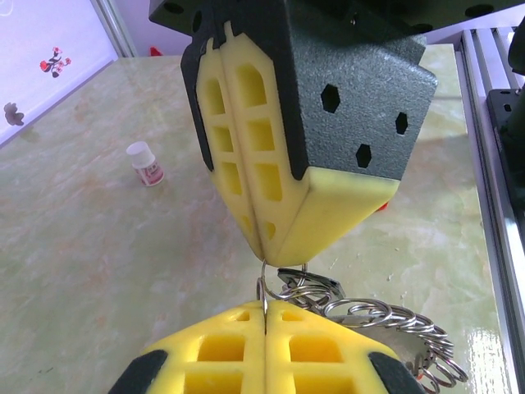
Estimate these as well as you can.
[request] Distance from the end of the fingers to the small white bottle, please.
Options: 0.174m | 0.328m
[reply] 0.328m
